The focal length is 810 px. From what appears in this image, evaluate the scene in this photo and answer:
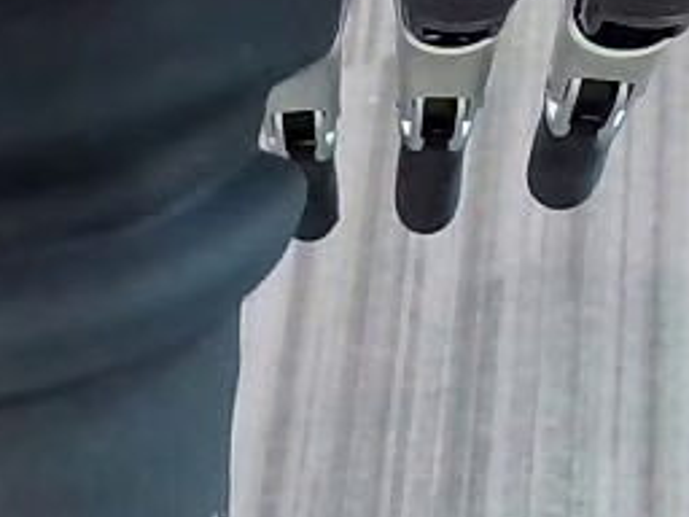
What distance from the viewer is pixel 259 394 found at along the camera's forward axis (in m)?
0.739

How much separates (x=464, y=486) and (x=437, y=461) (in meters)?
0.030

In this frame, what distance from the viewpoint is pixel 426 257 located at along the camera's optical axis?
0.717 meters

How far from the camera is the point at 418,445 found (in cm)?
64.6

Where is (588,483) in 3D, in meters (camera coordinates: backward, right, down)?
(-0.583, 0.177, 0.163)

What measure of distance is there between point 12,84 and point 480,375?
2.044 ft

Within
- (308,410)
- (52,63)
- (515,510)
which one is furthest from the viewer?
(308,410)

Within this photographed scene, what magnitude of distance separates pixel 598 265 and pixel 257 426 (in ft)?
1.056

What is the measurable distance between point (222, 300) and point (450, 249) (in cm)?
65.6

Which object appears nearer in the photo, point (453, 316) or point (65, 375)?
point (65, 375)

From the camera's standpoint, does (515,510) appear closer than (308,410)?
Yes

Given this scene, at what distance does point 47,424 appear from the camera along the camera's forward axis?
56 mm

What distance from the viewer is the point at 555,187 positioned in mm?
185

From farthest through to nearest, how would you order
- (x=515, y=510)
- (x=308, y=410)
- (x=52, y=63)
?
(x=308, y=410)
(x=515, y=510)
(x=52, y=63)

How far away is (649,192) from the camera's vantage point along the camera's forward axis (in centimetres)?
65.6

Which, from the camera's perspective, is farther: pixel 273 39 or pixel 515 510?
pixel 515 510

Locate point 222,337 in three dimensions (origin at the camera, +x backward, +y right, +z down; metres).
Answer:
(-0.065, -0.010, 0.006)

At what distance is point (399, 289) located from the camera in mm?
716

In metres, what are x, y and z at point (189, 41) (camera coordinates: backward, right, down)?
(-0.052, -0.009, -0.013)

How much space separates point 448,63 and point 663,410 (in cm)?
49.2

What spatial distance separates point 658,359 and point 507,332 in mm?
113

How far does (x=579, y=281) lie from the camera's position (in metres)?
0.648

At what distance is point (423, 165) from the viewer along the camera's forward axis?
188mm
